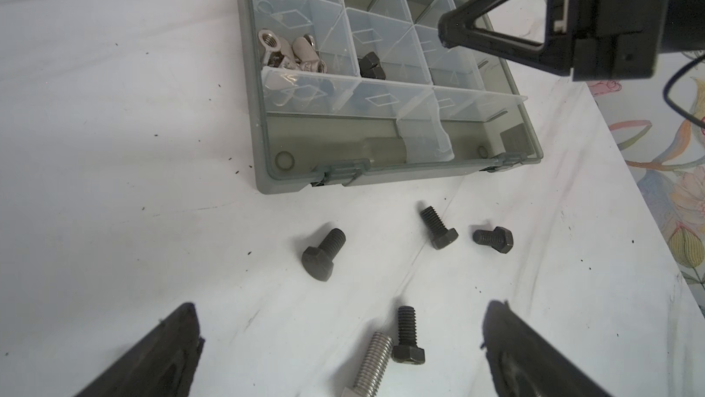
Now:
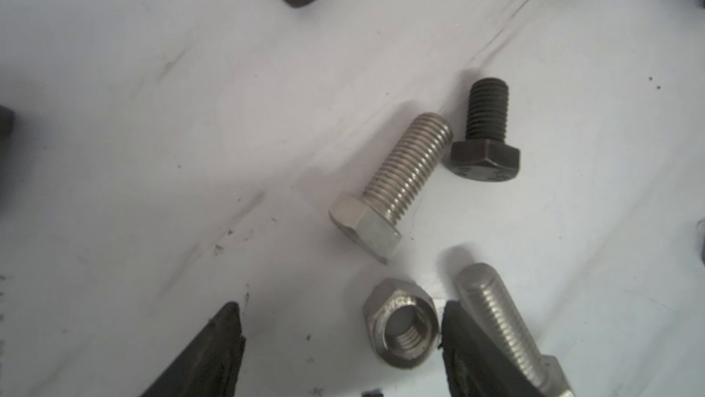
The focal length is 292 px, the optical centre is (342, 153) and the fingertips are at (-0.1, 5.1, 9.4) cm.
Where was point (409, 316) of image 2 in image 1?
out of view
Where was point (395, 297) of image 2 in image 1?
out of view
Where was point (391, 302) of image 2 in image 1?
out of view
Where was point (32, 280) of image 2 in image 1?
out of view
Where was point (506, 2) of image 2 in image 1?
[408, 257]
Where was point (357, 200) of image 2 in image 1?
[352, 391]
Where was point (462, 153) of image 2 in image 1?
[398, 353]
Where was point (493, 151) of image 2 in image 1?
[413, 353]
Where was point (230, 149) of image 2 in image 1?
[281, 368]
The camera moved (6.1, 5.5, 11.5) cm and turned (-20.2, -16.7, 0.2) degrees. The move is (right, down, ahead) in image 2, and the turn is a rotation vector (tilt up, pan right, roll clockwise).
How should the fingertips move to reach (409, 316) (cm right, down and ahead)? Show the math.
Match in image 1: out of view, so can't triangulate
Depth by eye ≈ 10.4 cm
Right of the camera ≈ 2.4 cm
Down from the camera ≈ 5.4 cm
From the fingertips = (right, down, depth) - fingertips = (2.4, 5.4, 10.4) - (-0.1, 5.1, 9.4) = (2.5, 0.3, 1.0) cm
Would closing now pinch that exact spot? maybe
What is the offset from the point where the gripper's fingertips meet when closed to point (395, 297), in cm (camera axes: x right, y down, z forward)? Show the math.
Match in image 1: out of view, so can't triangulate
Depth by eye ≈ 10.0 cm
Right of the camera ≈ 1.8 cm
Down from the camera ≈ 4.6 cm
From the fingertips = (right, down, depth) - fingertips = (1.8, 4.6, 10.0) - (-0.1, 5.1, 9.4) = (1.9, -0.5, 0.6) cm
Would closing now pinch that exact spot? maybe
